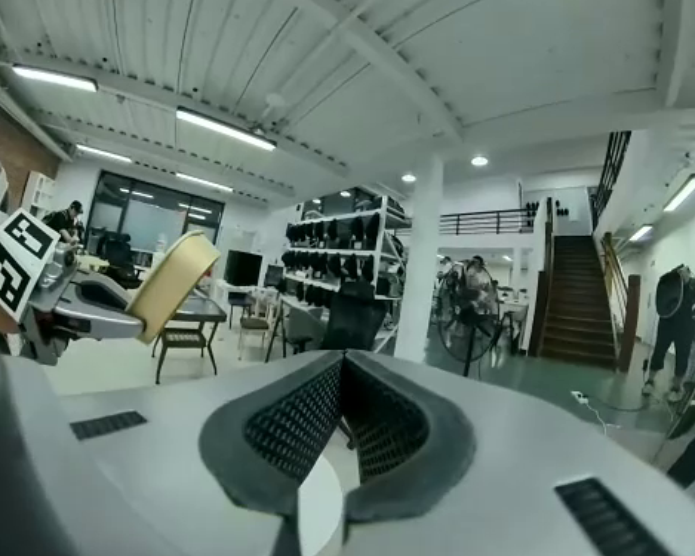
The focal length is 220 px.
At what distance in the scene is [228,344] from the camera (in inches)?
120.93

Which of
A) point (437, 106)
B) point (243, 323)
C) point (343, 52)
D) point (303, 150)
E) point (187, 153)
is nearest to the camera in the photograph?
point (343, 52)

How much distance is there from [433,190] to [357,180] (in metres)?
1.52

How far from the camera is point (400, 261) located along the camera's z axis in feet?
8.23

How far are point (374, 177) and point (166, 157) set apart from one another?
430.2 centimetres

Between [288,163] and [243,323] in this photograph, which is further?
[288,163]

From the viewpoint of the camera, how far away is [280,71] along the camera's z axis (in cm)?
157.4

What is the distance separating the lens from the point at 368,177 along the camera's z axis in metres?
3.24

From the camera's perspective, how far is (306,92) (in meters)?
1.85

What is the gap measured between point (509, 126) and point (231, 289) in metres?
4.08

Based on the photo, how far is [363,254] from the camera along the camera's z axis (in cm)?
237.5

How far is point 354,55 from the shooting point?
1321 mm

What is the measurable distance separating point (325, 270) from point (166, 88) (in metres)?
3.17

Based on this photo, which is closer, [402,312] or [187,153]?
[402,312]

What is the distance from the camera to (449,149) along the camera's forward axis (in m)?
2.17

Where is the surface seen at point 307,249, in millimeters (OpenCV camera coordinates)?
(-596, -412, 3269)

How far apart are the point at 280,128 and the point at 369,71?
1.60 m

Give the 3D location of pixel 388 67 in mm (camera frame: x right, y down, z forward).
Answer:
(328, -1568, 1234)

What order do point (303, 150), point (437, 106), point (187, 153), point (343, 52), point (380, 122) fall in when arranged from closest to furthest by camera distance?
point (343, 52) < point (437, 106) < point (380, 122) < point (303, 150) < point (187, 153)

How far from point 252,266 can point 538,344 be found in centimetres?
490.1

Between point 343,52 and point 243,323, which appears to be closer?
point 343,52

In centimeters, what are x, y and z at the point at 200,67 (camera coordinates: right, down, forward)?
(-153.4, -210.9, 142.9)

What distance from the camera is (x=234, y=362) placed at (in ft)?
8.47
